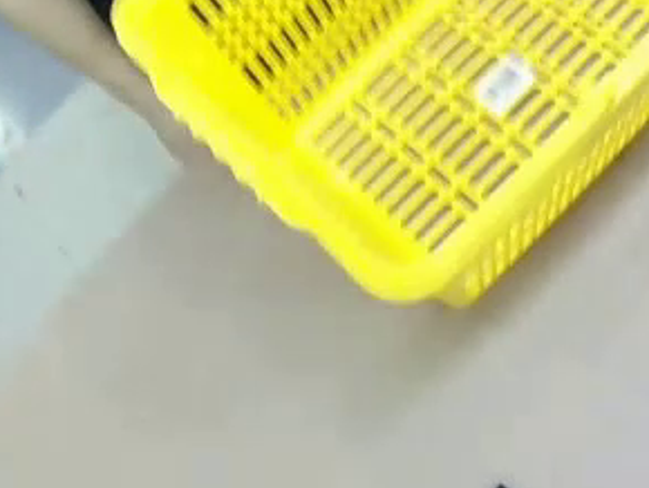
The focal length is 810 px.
<question>Please tell me the depth of point (119, 204) as seen from the camera. Round it.</question>
<answer>approximately 176 cm</answer>
<question>Which is closest to the camera between point (580, 401) and point (231, 310)?</question>
<answer>point (580, 401)</answer>
<question>I'd like the distance from the camera to point (589, 195). Round it.</question>
<answer>approximately 54 cm</answer>
<question>Assess if point (213, 186) is at a larger distance from the camera than point (549, 341). Write 1 for yes and 0 for no.</question>
<answer>1</answer>
<question>In this image, is point (218, 383) over 38 cm away from the camera? Write 1 for yes and 0 for no.</question>
<answer>1</answer>
